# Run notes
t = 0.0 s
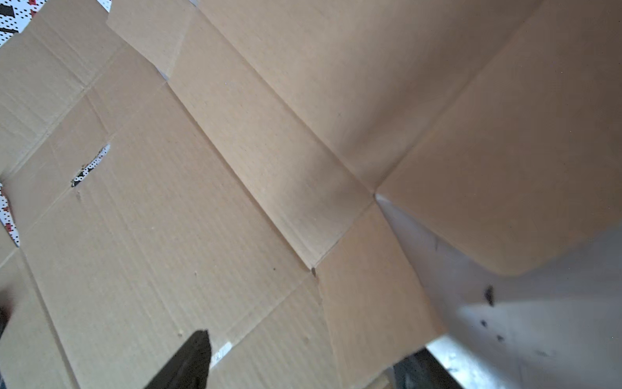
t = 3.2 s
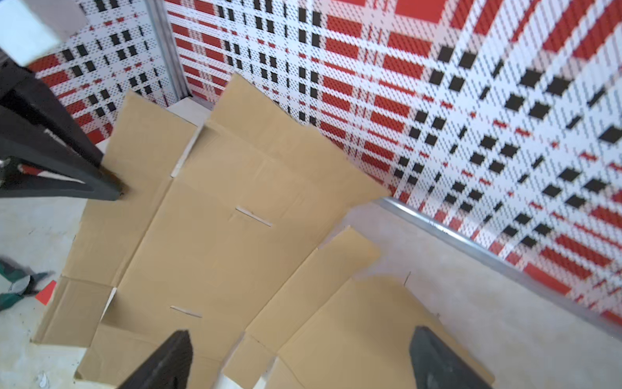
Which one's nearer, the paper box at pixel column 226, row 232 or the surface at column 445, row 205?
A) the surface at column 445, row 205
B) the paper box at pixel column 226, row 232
B
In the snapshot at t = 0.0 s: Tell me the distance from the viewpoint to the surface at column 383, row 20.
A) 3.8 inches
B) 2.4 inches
A
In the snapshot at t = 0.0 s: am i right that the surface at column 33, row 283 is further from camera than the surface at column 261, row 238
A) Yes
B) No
A
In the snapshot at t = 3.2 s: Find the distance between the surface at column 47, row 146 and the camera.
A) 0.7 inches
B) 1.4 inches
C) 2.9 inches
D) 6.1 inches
D
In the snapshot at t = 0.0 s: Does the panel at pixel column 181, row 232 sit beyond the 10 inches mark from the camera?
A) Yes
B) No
B
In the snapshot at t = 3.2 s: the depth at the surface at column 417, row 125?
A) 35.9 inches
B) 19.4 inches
B
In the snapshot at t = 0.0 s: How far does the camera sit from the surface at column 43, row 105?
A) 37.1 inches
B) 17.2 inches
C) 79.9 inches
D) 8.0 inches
D
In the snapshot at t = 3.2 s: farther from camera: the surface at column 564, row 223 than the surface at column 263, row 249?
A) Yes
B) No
A
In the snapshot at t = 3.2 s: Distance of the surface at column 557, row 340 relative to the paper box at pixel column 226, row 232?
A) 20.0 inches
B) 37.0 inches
A
